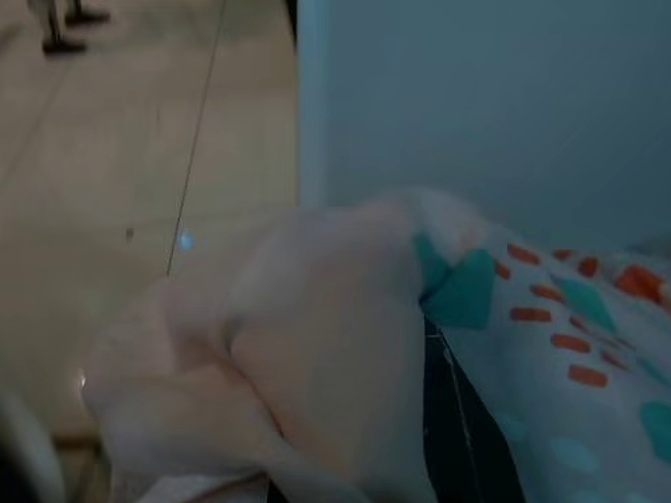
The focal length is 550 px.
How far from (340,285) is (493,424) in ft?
0.10

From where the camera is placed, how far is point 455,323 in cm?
11.2

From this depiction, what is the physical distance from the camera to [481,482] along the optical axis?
6.2cm

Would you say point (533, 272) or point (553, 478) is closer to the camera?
point (553, 478)

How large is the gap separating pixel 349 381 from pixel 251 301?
0.03 meters

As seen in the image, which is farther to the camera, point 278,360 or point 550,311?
point 550,311

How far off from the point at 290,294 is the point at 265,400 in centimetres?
1.8

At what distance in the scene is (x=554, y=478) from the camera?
0.08 meters

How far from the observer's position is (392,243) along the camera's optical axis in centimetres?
10.3

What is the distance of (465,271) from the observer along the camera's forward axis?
0.12 metres

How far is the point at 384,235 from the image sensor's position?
10.5 centimetres

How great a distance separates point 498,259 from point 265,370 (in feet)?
0.21

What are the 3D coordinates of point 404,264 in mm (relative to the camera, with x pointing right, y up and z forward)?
(13, -2, 99)

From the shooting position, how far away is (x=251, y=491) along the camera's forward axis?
75 millimetres

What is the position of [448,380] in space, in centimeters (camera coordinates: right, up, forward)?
(1.5, -1.7, 7.2)

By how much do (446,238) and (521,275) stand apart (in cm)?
1.8

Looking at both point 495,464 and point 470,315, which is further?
point 470,315

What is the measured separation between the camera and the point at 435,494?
6.4cm

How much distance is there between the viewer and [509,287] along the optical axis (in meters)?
0.12

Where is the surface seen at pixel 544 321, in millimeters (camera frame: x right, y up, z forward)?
(41, -14, 106)
